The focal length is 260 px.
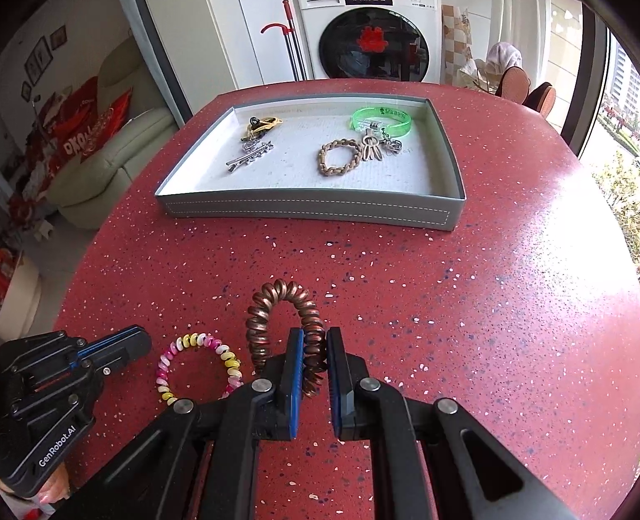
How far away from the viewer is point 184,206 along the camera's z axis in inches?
8.98

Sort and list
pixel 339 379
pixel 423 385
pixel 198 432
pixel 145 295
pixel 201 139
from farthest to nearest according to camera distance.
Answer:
pixel 201 139 → pixel 145 295 → pixel 423 385 → pixel 339 379 → pixel 198 432

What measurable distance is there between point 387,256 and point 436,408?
132 mm

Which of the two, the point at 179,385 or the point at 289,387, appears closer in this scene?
the point at 289,387

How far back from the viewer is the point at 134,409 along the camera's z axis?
5.45 inches

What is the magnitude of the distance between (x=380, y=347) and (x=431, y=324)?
38 millimetres

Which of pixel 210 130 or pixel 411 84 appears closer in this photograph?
pixel 210 130

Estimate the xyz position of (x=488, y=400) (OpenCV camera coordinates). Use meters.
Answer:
(0.109, 0.087, 0.118)

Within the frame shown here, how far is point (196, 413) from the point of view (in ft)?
0.201

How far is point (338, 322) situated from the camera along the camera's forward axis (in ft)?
0.540

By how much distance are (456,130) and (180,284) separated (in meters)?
0.376

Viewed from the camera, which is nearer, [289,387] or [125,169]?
[289,387]

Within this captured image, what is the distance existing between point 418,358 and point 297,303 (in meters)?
0.085

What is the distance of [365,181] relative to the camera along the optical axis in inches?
9.03

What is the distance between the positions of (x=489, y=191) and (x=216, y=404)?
279 mm

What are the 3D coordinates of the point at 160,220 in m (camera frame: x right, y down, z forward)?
(-0.187, -0.049, 0.257)

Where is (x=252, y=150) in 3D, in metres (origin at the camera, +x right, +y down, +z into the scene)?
(-0.084, -0.139, 0.292)

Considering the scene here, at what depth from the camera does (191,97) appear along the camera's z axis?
855 millimetres

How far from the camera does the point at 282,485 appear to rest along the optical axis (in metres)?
0.107

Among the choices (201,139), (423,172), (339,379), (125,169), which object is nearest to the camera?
(339,379)

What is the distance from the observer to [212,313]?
18.0cm

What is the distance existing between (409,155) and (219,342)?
252mm

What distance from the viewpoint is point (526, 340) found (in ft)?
0.436
